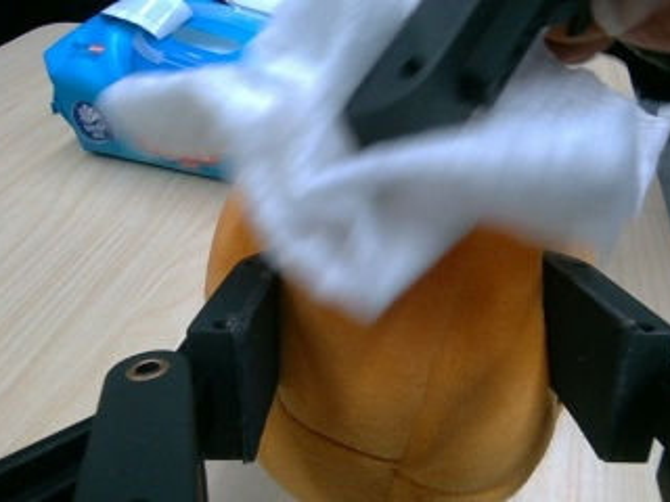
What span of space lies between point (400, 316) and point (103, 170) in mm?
280

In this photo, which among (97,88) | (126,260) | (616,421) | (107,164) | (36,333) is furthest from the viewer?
(107,164)

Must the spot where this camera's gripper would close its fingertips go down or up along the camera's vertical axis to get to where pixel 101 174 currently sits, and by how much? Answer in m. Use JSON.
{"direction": "up", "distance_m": 0.058}

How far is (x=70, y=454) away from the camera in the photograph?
2.52 inches

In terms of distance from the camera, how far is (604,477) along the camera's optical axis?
15.4cm

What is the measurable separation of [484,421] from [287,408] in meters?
0.039

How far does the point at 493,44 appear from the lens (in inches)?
3.16

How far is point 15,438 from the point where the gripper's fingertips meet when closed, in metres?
0.178

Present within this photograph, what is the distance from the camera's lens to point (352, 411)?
0.085 m

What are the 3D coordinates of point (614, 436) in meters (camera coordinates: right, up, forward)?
(0.045, -0.030, 0.070)

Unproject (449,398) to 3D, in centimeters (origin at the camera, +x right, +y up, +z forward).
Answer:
(2.1, -2.7, 8.2)

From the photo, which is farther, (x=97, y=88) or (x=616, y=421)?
(x=97, y=88)

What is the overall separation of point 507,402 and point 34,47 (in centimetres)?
57.0

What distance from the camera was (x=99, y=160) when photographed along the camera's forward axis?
0.323 metres

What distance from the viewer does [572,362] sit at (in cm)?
8.1

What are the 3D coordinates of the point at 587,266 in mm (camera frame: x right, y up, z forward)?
(51, -3, 89)

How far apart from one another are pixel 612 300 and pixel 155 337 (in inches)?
7.68

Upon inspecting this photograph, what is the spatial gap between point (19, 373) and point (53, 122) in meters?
0.232

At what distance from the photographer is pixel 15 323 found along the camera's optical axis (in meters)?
0.231

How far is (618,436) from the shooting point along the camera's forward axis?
0.229 ft

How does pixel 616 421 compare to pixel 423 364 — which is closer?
pixel 616 421

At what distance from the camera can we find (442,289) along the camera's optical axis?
3.99 inches

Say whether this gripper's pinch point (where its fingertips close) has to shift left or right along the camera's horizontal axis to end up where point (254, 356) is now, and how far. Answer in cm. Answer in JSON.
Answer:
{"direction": "left", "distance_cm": 3.1}

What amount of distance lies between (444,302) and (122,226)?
0.748 feet

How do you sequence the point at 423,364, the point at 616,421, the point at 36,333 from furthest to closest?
the point at 36,333 → the point at 423,364 → the point at 616,421

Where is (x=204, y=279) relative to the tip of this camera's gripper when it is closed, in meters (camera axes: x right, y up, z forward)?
(-0.084, -0.007, 0.126)
